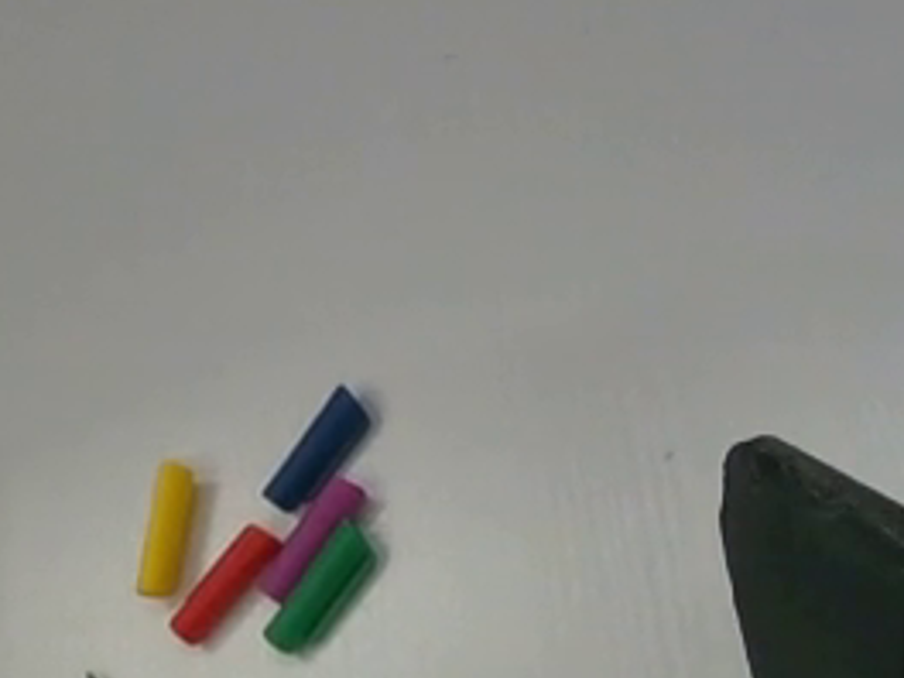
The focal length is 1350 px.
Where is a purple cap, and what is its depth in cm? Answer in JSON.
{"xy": [333, 505], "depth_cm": 39.6}
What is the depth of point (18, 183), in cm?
52.9
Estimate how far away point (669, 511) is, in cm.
35.7
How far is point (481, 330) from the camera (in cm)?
40.6
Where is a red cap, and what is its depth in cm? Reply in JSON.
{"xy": [251, 549], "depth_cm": 40.4}
